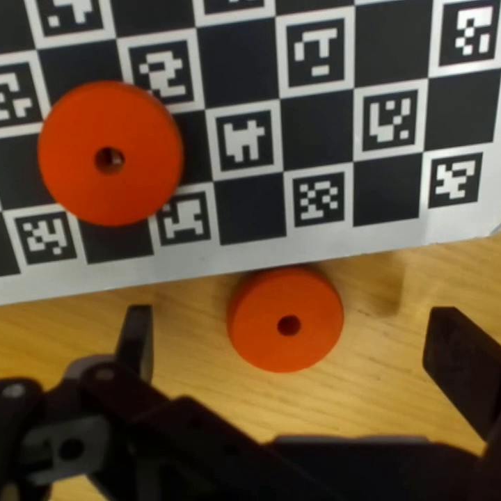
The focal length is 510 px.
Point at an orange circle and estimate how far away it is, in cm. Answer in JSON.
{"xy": [107, 115], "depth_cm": 12.6}
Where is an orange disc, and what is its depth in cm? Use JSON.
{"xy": [287, 310], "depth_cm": 16.0}
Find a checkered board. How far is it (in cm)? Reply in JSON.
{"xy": [346, 101], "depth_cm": 13.8}
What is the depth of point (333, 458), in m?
0.09
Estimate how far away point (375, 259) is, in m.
0.17
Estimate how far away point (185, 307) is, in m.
0.17
